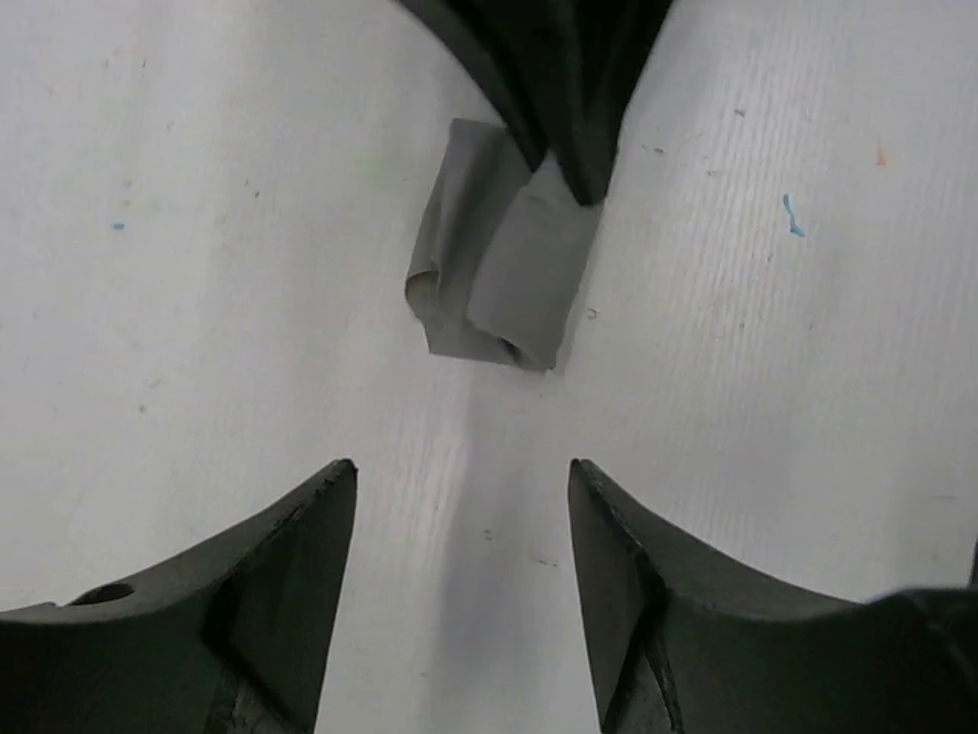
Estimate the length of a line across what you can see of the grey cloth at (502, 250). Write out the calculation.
True size ≈ 6.5 cm
Opposite edges: (420, 225), (581, 275)
Size in pixels = √((581 - 420)² + (275 - 225)²) = 169 px
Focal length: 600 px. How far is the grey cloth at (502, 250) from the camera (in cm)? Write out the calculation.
Distance from the camera = focal length · true size / size in pixels = 600 · 6.5 / 169 = 23.1 cm
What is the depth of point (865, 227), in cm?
21.1
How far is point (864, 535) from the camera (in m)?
0.211
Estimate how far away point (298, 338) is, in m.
0.239
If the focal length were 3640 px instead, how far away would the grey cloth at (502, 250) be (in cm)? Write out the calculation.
Distance from the camera = focal length · true size / size in pixels = 3640 · 6.5 / 169 = 140.0 cm
